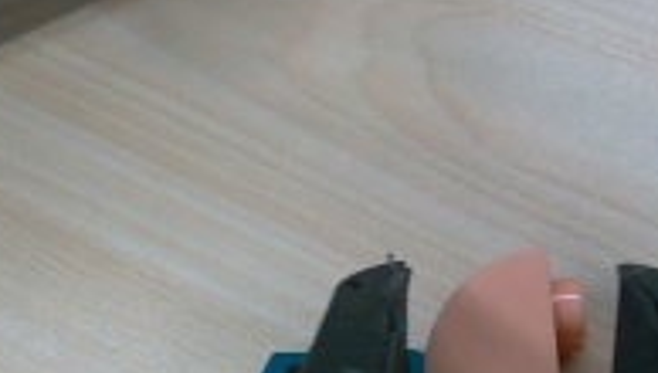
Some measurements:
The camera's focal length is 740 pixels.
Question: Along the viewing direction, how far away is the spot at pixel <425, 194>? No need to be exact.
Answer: 6 in.

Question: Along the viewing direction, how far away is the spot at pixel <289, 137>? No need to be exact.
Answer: 6 in.

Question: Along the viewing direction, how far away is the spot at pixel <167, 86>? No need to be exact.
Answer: 7 in.

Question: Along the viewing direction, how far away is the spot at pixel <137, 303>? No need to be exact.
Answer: 6 in.

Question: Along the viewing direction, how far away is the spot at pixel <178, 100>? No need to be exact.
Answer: 7 in.

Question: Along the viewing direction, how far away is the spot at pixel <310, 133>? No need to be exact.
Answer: 6 in.

